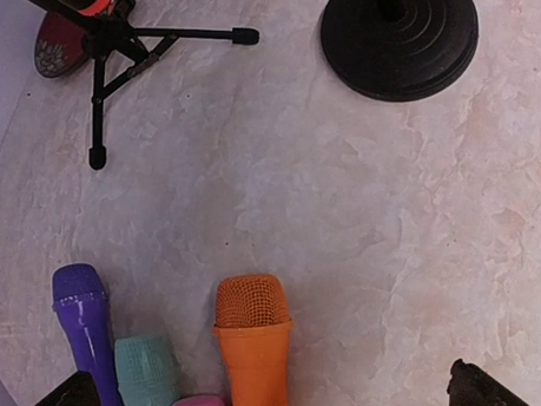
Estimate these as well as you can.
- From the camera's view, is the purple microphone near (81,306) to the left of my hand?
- yes
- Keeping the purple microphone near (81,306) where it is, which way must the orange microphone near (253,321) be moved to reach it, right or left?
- left
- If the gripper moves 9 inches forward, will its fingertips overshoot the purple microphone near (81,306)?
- yes
